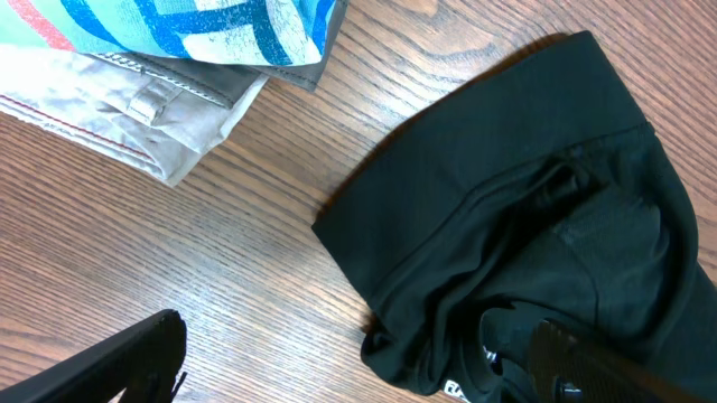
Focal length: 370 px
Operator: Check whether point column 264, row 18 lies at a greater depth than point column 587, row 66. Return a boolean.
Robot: false
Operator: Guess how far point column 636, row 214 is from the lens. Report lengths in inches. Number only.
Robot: 7.4
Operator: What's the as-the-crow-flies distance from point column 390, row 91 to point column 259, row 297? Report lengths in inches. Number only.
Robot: 5.8
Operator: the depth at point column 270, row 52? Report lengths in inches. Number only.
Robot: 4.8
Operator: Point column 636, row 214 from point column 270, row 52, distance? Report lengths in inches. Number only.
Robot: 7.7
